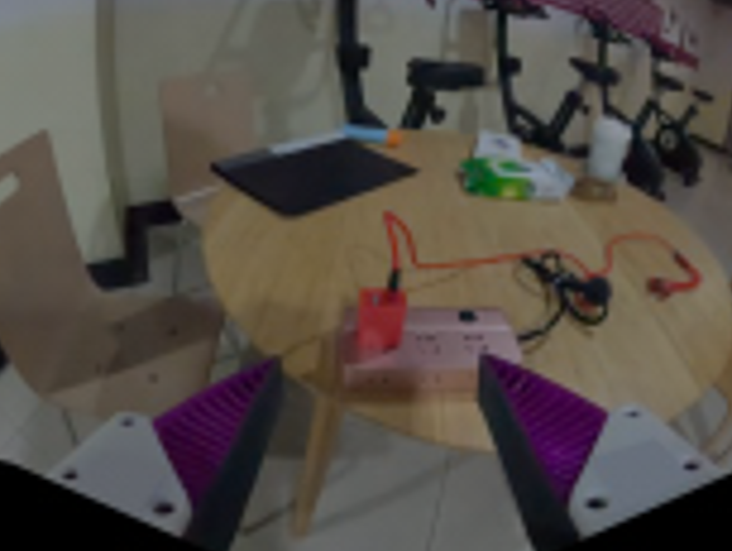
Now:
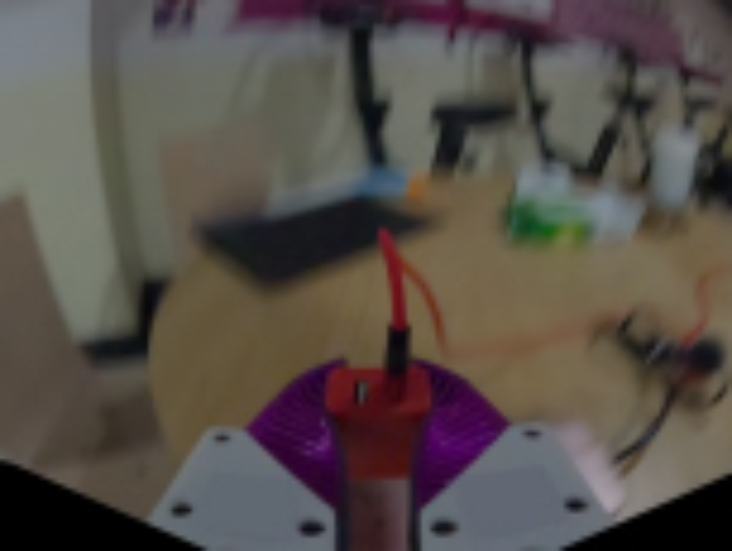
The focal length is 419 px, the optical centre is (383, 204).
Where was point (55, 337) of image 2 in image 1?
[71, 265]
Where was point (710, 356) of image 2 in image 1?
[600, 290]
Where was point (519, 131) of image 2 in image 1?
[487, 88]
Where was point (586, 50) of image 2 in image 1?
[561, 17]
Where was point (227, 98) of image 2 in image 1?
[216, 38]
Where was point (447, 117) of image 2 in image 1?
[419, 79]
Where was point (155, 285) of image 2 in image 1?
[137, 213]
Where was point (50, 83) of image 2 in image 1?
[55, 25]
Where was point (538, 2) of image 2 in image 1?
out of view
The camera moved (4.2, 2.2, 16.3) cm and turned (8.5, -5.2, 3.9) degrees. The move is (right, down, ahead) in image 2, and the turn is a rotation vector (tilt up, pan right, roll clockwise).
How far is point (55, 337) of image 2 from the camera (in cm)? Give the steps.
Same point in image 1: (71, 265)
Lens distortion: too large to triangulate
Depth ≈ 63.3 cm
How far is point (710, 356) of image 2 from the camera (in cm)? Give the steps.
Same point in image 1: (600, 290)
Lens distortion: too large to triangulate
Depth ≈ 23.6 cm
